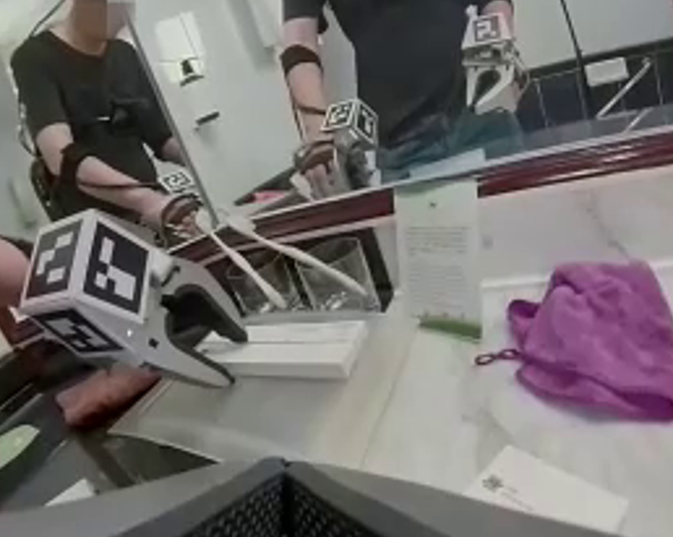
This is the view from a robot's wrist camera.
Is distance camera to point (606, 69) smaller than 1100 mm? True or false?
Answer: false
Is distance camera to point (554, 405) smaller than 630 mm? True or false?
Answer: true
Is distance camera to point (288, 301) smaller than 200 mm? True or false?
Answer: false
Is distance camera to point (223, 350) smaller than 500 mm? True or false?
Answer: true
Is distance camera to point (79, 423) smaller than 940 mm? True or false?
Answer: true
